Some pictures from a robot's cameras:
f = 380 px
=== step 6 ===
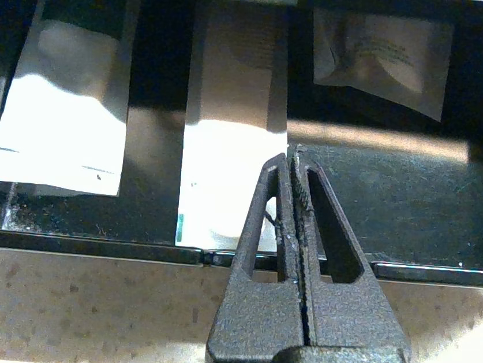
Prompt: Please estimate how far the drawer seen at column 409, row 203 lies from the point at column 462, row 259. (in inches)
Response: Just about 1.1 inches.

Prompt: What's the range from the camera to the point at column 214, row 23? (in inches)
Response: 5.9 inches.

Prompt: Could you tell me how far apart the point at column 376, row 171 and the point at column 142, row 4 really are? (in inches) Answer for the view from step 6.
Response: Roughly 4.4 inches in a straight line.

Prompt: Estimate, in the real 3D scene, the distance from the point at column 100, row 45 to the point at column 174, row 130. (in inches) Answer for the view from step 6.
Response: Close to 1.7 inches.

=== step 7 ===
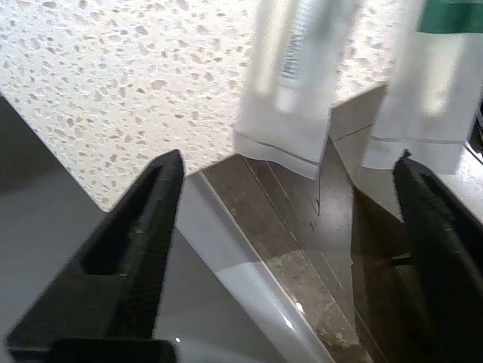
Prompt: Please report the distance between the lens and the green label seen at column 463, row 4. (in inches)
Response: About 4.9 inches from the camera.

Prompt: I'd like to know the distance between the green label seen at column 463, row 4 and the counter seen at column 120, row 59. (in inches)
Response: roughly 5.4 inches

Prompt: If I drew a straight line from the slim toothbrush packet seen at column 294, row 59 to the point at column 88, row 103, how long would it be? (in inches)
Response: My estimate is 4.0 inches.

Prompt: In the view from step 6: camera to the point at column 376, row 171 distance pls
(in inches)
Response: The depth is 5.7 inches.

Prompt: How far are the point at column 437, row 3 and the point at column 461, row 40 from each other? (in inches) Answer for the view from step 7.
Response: Around 0.7 inches.

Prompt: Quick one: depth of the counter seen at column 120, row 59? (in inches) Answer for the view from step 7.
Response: Maybe 6.7 inches.

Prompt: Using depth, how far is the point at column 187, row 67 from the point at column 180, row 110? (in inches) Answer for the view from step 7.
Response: Roughly 0.8 inches in a straight line.

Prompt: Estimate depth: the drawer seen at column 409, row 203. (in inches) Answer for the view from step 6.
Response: 5.6 inches or so.

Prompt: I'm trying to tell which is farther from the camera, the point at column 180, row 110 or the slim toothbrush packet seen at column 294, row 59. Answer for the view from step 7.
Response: the point at column 180, row 110

